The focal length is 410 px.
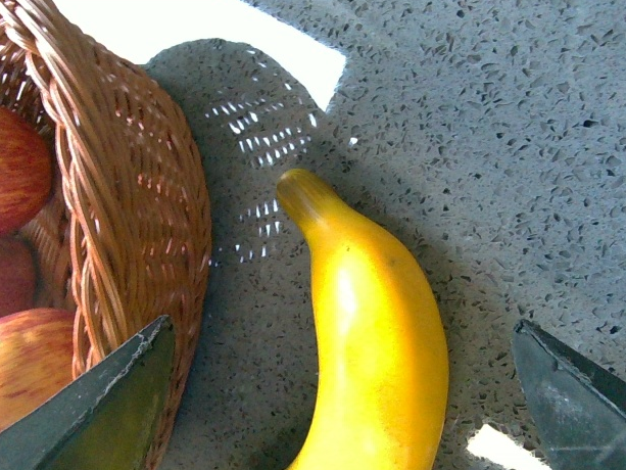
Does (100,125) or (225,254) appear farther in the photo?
(225,254)

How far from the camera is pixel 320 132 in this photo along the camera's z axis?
0.151m

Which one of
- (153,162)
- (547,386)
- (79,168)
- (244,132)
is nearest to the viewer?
(547,386)

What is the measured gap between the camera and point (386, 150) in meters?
0.139

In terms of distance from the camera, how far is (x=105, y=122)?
0.120 meters

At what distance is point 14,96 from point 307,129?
0.174 metres

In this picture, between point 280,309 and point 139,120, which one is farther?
point 280,309

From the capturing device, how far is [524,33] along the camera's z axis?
4.47 inches

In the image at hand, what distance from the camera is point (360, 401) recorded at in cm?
11.2

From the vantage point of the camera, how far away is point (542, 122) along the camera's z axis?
0.374 ft

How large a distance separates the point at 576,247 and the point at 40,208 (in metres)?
0.244

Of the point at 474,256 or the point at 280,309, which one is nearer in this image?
the point at 474,256

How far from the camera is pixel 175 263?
0.159m

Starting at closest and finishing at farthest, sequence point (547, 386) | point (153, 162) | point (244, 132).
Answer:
point (547, 386), point (153, 162), point (244, 132)

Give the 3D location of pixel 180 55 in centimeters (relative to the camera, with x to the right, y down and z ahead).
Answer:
(-6.0, -8.1, 18.3)

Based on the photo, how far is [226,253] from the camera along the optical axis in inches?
7.23

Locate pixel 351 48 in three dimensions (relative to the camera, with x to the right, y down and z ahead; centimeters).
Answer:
(1.3, -6.4, 14.1)

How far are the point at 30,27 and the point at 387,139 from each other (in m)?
0.110

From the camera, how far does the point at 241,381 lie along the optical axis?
0.610 ft

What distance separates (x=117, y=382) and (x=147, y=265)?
0.073 meters

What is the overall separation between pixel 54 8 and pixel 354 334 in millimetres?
128

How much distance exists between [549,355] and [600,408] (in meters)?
0.014

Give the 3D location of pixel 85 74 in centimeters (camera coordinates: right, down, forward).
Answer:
(-6.6, -4.7, 11.6)
